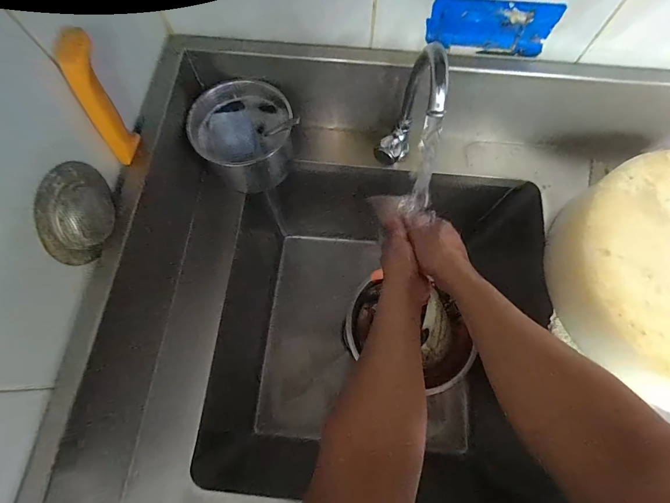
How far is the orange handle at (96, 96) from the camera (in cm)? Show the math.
Edges: (62, 29), (130, 163)
Physical span: about 16.6 cm
Span in pixels = sqrt((130 - 62)^2 + (163 - 29)^2) = 150 px
Focal length: about 340 px
Distance from the camera = focal length * physical span / span in pixels = 340 * 16.6 / 150 = 37.6 cm
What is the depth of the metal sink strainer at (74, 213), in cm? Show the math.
Edges: (74, 161), (74, 266)
Physical span: about 11.2 cm
Span in pixels = 266 - 161 = 105 px
Distance from the camera = focal length * physical span / span in pixels = 340 * 11.2 / 105 = 36.3 cm
